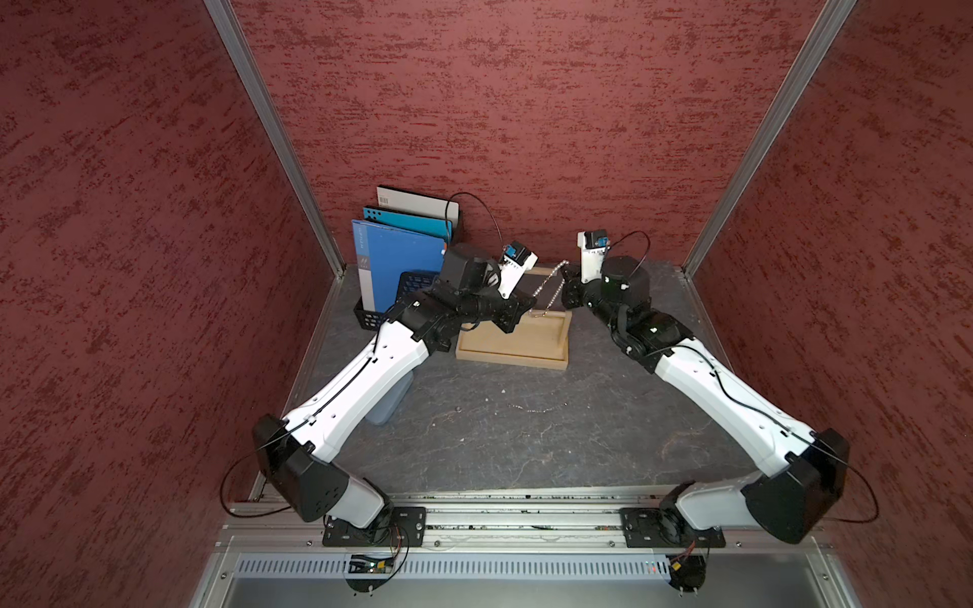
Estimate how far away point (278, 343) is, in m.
0.930
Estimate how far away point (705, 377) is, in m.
0.484
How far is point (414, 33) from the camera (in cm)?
74.8
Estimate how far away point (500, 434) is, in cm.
88.1
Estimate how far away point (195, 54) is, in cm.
67.7
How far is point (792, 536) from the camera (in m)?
0.429
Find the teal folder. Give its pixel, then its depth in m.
(425, 226), 0.948 m
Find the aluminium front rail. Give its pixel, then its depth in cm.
(549, 548), 74.7 cm
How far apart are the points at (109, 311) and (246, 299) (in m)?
0.283
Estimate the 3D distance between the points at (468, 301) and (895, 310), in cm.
72.3
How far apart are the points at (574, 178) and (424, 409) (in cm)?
73.3
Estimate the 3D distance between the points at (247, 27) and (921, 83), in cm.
122.0
